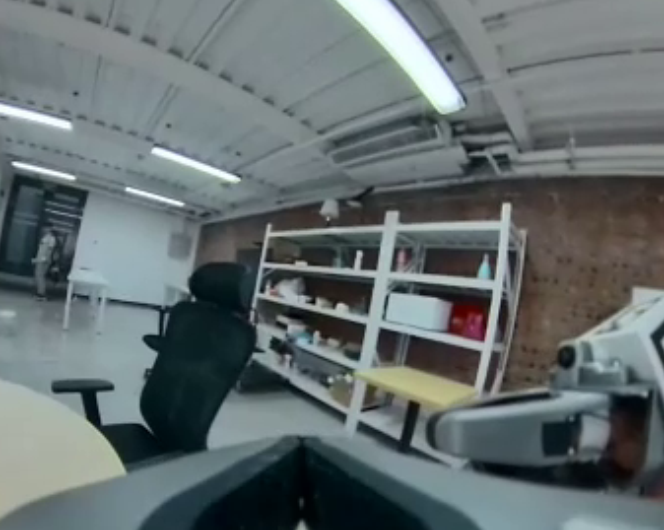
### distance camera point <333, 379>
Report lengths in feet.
8.5 ft

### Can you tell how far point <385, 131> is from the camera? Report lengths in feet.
8.5 ft

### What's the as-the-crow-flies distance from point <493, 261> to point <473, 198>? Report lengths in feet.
2.1 ft

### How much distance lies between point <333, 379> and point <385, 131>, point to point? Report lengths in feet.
7.5 ft

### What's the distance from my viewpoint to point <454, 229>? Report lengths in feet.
7.0 ft

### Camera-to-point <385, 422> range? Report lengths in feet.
7.4 ft

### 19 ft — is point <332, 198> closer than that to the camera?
yes

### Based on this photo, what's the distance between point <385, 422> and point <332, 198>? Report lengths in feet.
9.5 ft

